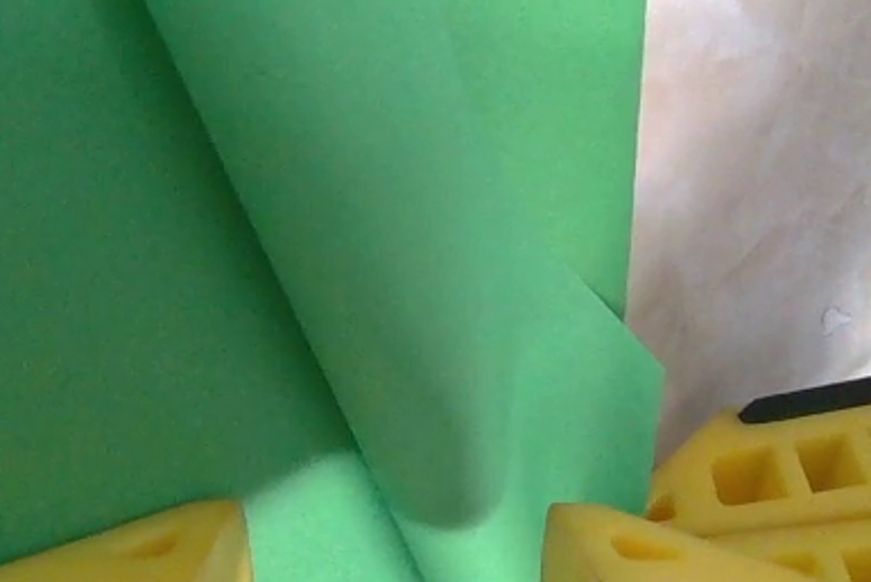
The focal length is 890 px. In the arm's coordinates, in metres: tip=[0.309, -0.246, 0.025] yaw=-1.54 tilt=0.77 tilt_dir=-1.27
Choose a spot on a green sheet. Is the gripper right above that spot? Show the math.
Green sheet: pixel (66, 347)
Spot straight below the gripper: (327, 502)
Gap right in the picture ≈ -0.028 m
Gap up in the picture ≈ 0.027 m
Picture right, in the arm's axes = (cos(yaw), sin(yaw)) = (cos(-1.54), sin(-1.54)) = (0.031, -1.000)
Picture up, in the arm's axes = (-sin(yaw), cos(yaw)) = (1.000, 0.031)
Move = gap right × picture right + gap up × picture up = -0.028 × (0.031, -1.000) + 0.027 × (1.000, 0.031) = (0.026, 0.029) m
New position = tip + move = (0.309, -0.246) + (0.026, 0.029) = (0.335, -0.217) m
Distance to move = √(0.026² + 0.029²) = 0.039 m
Lined up (within 0.02 m)? 0.039 ≥ 0.02, so no
